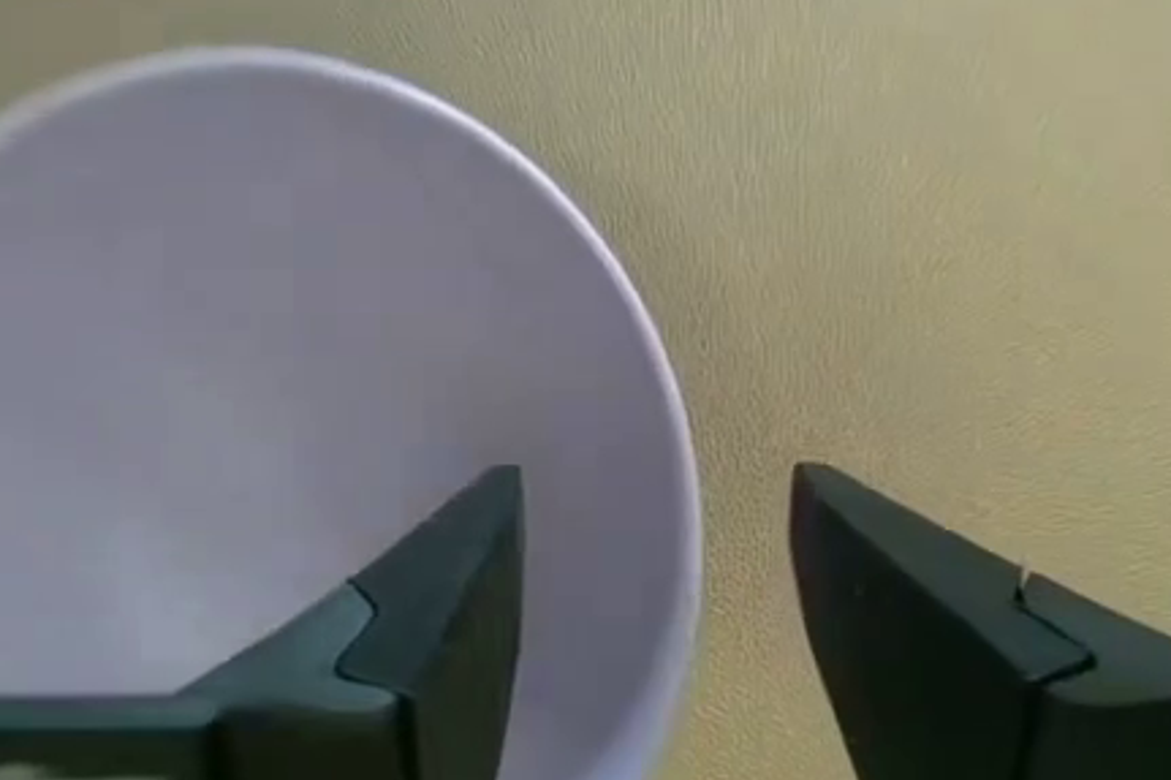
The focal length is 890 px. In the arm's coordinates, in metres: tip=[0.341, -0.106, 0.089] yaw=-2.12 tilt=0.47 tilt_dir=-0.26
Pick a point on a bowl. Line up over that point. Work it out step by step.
Bowl: pixel (232, 303)
Where the gripper would land: (687, 500)
Gap right in the picture ≈ -0.094 m
Gap up in the picture ≈ 0.036 m
Picture right, in the arm's axes = (cos(yaw), sin(yaw)) = (cos(-2.12), sin(-2.12)) = (-0.522, -0.853)
Picture up, in the arm's axes = (-sin(yaw), cos(yaw)) = (0.853, -0.522)
Move = gap right · picture right + gap up · picture up = -0.094 · (-0.522, -0.853) + 0.036 · (0.853, -0.522) = (0.080, 0.061) m
New position = tip + move = (0.341, -0.106) + (0.080, 0.061) = (0.421, -0.045) m
Distance to move = √(0.080² + 0.061²) = 0.101 m
Lined up to begin with (within 0.02 m)? 0.101 ≥ 0.02, so no
